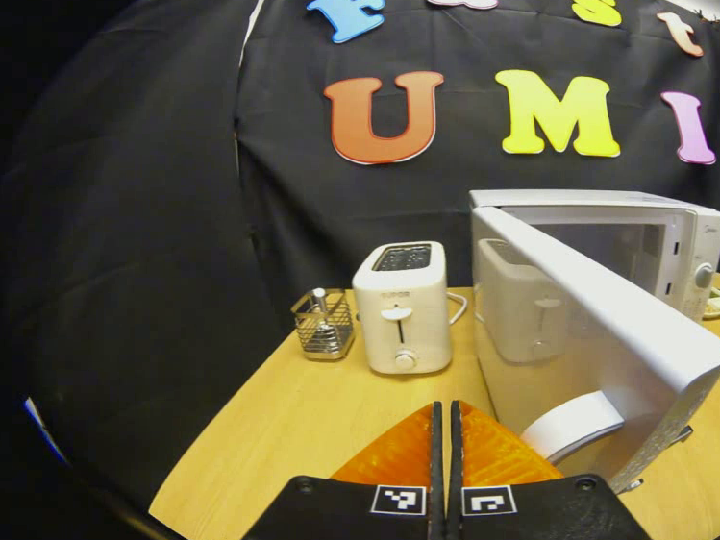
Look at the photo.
the wooden table near (294, 413) depth (from camera) ... 35.2 cm
lens-to-curved handle near (573, 425) distance ... 8.1 cm
depth of the white toaster near (403, 308) ... 36.3 cm
camera-to-white microwave near (687, 235) distance ... 24.6 cm
additional distance the spot at pixel (477, 122) beyond the spot at pixel (536, 389) ... 49.3 cm
the spot at pixel (316, 310) depth from viewpoint ... 44.7 cm
